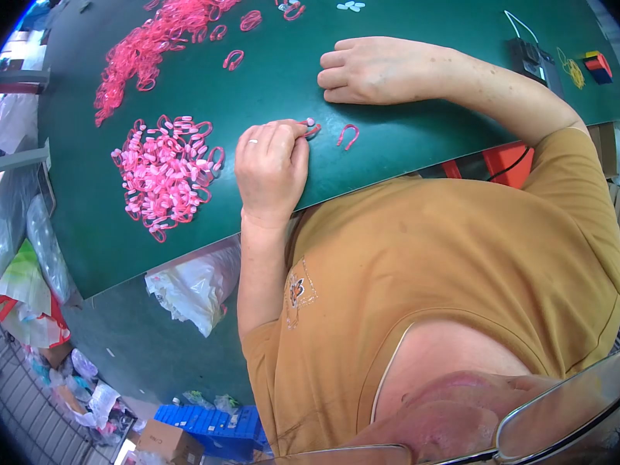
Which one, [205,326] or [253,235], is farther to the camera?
[205,326]

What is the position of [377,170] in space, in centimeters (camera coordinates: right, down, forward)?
(9.3, -8.5, 31.1)

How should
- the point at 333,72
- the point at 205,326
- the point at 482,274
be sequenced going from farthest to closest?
1. the point at 205,326
2. the point at 333,72
3. the point at 482,274

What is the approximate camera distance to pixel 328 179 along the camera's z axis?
1.034 feet

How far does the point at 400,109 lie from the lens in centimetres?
29.0

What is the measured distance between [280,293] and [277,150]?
0.674 feet

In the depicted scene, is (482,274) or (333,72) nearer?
(482,274)

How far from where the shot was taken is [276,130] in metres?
0.237

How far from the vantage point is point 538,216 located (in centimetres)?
13.9

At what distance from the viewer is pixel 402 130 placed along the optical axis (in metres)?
0.294

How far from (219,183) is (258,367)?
25.7cm

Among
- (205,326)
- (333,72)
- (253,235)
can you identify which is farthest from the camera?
(205,326)

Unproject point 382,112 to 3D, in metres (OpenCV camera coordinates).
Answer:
(0.099, -0.168, 0.290)

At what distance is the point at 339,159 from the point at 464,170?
36.17 inches

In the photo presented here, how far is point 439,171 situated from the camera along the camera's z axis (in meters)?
0.990

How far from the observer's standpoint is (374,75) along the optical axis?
193mm

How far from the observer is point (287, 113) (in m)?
0.289

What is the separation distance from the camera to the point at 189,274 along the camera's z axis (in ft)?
2.608

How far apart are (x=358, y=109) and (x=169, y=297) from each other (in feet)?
2.437

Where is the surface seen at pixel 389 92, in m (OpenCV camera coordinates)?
(0.079, -0.142, 0.201)

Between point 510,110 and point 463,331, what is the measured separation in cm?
23.7

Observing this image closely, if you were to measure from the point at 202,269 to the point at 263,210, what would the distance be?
0.662 meters
